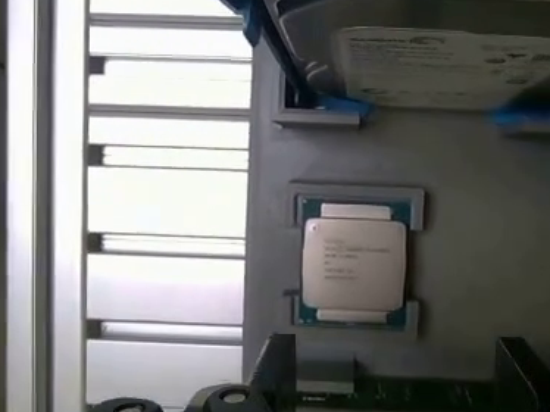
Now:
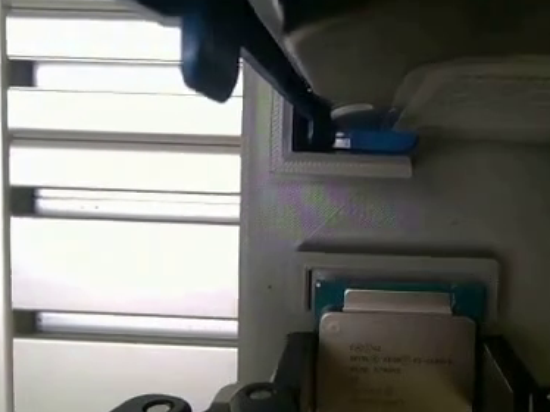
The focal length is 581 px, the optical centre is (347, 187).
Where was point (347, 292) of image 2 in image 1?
[323, 205]
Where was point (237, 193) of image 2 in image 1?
[247, 149]
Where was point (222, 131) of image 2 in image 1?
[237, 107]
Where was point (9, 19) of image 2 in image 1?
[91, 29]
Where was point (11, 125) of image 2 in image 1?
[90, 101]
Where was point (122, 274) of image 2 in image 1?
[166, 205]
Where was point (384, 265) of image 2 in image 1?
[347, 191]
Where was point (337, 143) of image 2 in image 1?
[317, 108]
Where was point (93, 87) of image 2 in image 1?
[148, 75]
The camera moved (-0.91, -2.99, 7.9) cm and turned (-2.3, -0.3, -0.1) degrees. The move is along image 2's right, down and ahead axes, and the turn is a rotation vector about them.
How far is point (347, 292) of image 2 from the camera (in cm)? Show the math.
In image 1: (323, 205)
Lens distortion: small
Without the rotation = (323, 205) rotated by (2.3, 0.3, 0.1) degrees = (326, 182)
Shift in y = 182 - 292 = -110 px
Pixels from centre = 182 - 187 = -5 px
Depth = (focal length * move down - pixels from centre * move ahead) / shift = (581 * (-2.99) - (-5) * 7.9) / (-110) = (-1737.19 - (-39.5)) / (-110) = -1697.69 / (-110) = 15.4 cm
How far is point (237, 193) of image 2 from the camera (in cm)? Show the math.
In image 1: (247, 149)
Lens distortion: small
Without the rotation = (247, 149) rotated by (2.3, 0.3, 0.1) degrees = (250, 125)
Shift in y = 125 - 193 = -68 px
Pixels from centre = 125 - 187 = -62 px
Depth = (focal length * move down - pixels from centre * move ahead) / shift = (581 * (-2.99) - (-62) * 7.9) / (-68) = (-1737.19 - (-489.8)) / (-68) = -1247.39 / (-68) = 18.3 cm
